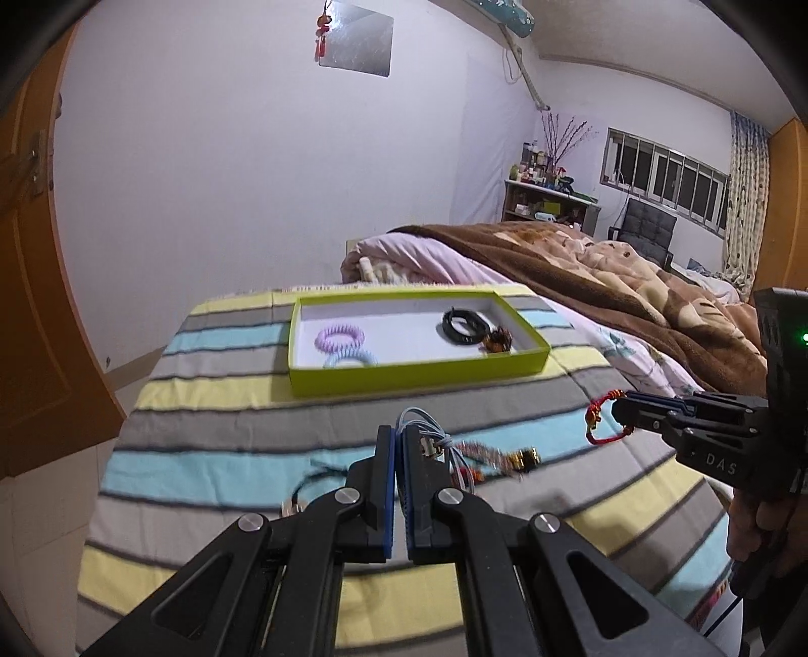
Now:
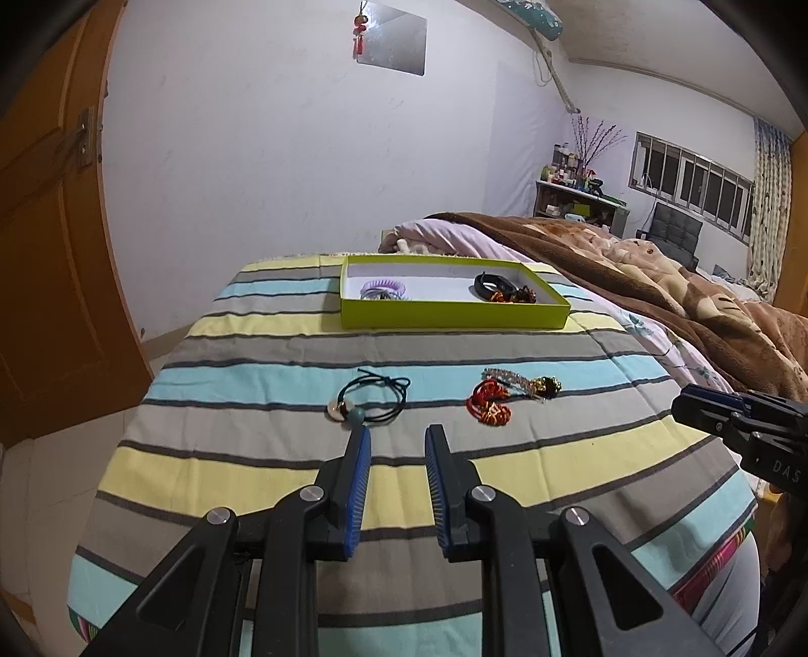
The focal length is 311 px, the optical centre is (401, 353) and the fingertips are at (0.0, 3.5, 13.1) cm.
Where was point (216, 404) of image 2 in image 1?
[168, 502]
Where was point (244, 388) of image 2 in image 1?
[193, 482]
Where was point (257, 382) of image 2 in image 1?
[206, 475]
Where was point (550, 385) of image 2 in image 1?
[529, 460]
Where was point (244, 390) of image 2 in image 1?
[194, 485]
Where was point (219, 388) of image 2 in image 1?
[169, 481]
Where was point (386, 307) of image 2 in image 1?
[340, 374]
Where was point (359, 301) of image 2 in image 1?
[310, 371]
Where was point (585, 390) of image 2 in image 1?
[567, 454]
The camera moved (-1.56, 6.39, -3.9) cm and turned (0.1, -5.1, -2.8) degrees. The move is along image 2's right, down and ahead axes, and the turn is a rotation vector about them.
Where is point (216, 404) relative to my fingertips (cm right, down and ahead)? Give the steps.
In image 1: (168, 502)
Lens distortion: too large to triangulate
Depth by eye ≈ 22.0 cm
Right of the camera ≈ -15.2 cm
Down from the camera ≈ 4.2 cm
Offset = (right, down, depth) − fingertips = (-15.2, 4.2, 22.0) − (0.0, 3.5, 13.1) = (-15.2, 0.7, 8.9) cm
If I closed now, would that point be between the fingertips? no
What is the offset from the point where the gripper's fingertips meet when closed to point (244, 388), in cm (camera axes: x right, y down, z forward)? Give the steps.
In image 1: (193, 482)
Lens distortion: too large to triangulate
Depth by eye ≈ 23.9 cm
Right of the camera ≈ -13.3 cm
Down from the camera ≈ 3.0 cm
Offset = (right, down, depth) − fingertips = (-13.3, 3.0, 23.9) − (0.0, 3.5, 13.1) = (-13.3, -0.5, 10.8) cm
If I closed now, would that point be between the fingertips? no
